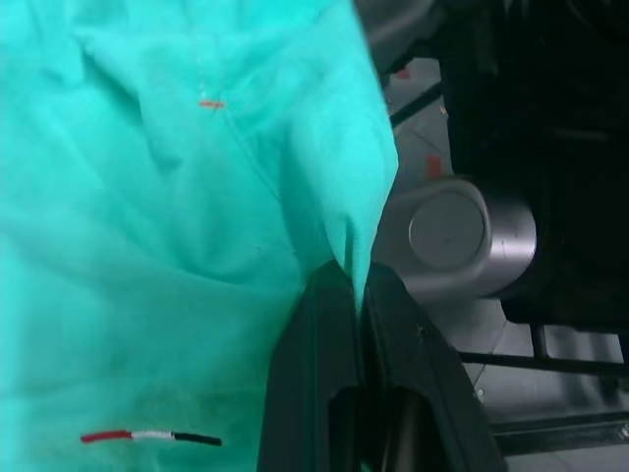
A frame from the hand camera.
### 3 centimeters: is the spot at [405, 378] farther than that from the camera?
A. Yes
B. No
A. Yes

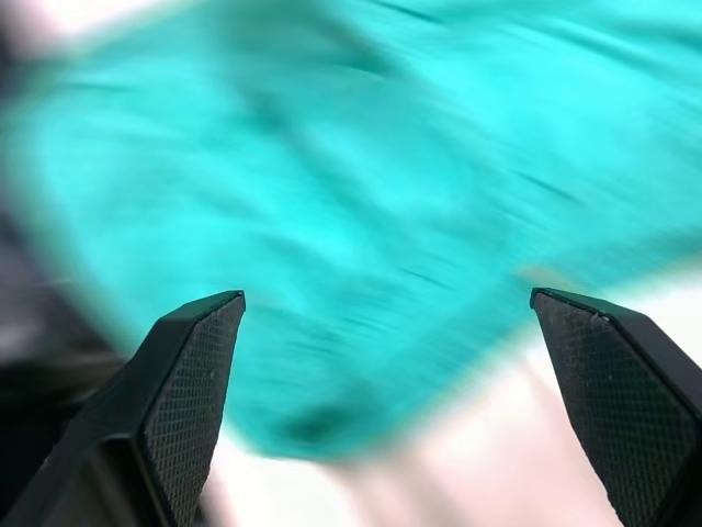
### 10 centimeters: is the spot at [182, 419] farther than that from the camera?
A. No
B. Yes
A. No

